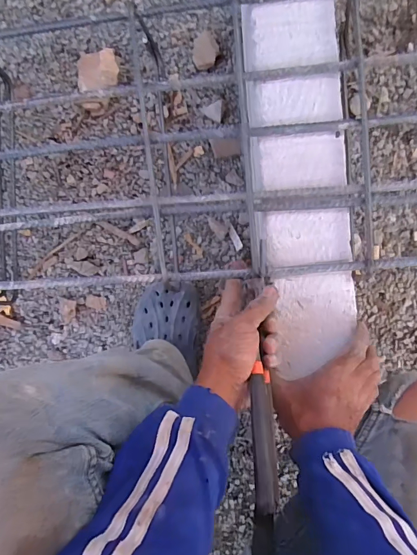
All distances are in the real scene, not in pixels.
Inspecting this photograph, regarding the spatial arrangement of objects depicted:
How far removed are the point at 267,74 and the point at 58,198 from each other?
0.428 m

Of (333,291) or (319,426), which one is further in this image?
(333,291)

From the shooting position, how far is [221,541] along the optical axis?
0.665 m

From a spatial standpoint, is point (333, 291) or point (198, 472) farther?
point (333, 291)

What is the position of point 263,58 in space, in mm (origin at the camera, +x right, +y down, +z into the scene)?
(65, -260, 475)

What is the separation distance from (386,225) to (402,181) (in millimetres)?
76

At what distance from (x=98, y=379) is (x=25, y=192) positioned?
44.8 centimetres

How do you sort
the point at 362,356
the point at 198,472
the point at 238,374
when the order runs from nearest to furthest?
the point at 198,472 → the point at 238,374 → the point at 362,356

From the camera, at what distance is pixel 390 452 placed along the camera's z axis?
1.418 ft

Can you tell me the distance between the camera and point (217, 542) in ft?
2.172

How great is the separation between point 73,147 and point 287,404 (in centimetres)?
56.1

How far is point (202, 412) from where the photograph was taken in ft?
1.160

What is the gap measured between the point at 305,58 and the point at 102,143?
37.8 cm

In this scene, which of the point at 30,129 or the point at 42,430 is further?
the point at 30,129

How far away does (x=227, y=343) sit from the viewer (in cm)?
38.5

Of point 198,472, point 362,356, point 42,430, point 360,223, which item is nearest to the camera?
point 42,430

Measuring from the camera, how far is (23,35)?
72.4cm

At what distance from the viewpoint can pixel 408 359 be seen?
2.138 feet

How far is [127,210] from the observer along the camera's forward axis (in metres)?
0.694

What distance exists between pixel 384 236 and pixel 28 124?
64.6 cm

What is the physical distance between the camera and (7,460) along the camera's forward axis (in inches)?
9.37

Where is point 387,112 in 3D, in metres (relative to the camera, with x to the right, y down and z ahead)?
(0.294, -0.272, 0.658)

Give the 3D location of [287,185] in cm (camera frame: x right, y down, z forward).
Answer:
(9.2, -10.7, 46.5)
